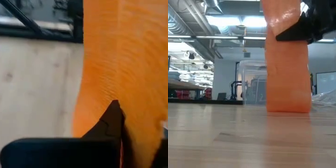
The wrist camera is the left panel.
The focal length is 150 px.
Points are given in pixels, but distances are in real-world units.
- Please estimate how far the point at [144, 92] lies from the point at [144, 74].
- 0.4 inches.
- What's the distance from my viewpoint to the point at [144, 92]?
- 3.0 inches.
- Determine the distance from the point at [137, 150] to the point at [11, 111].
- 11.4 inches.
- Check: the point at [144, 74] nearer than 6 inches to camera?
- Yes.
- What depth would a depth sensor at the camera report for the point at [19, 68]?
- 16.1 inches.
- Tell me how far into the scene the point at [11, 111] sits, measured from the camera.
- 12.0 inches.
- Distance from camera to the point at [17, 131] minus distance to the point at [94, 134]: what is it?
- 8.3 inches.
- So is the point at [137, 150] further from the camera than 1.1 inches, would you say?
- Yes.
